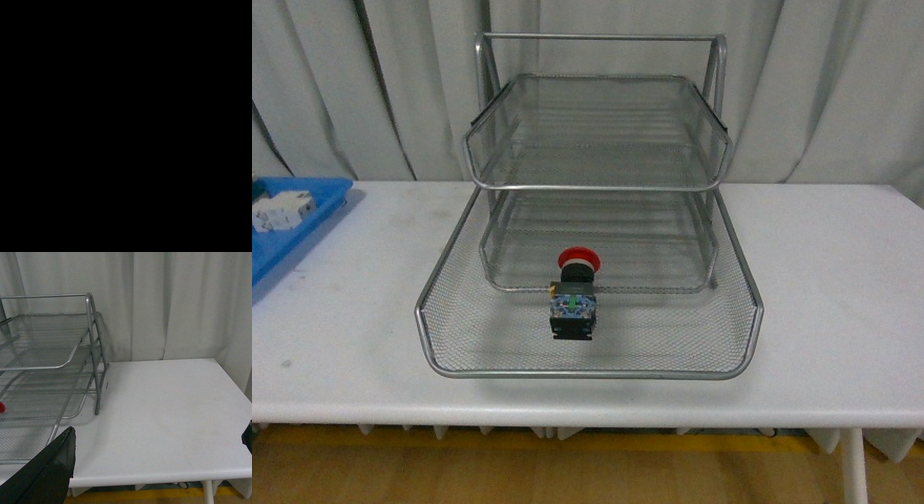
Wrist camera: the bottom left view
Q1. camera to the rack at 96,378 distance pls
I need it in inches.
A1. Approx. 21.9 in.

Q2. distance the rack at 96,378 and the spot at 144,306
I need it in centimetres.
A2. Approx. 29.6 cm.

